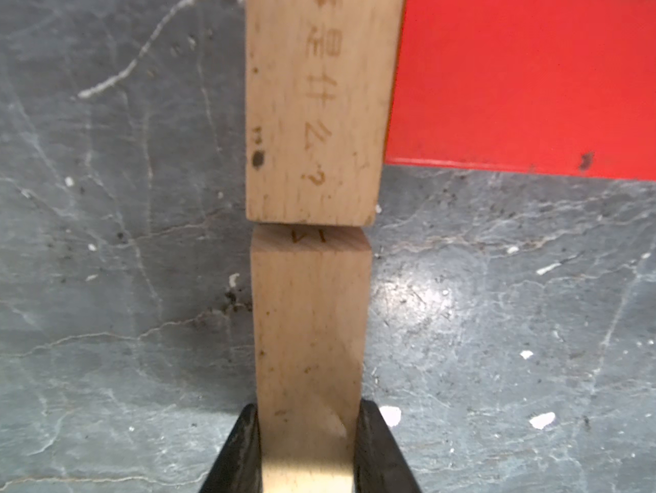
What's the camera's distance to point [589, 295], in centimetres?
Roughly 9.7 cm.
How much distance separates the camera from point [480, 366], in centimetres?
10.3 cm, roughly.
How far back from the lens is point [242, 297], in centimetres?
About 8.6 cm from the camera.
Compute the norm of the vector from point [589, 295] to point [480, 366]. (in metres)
It's about 0.034 m.
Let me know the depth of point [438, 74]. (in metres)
Approximately 0.057 m.
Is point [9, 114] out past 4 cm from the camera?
yes
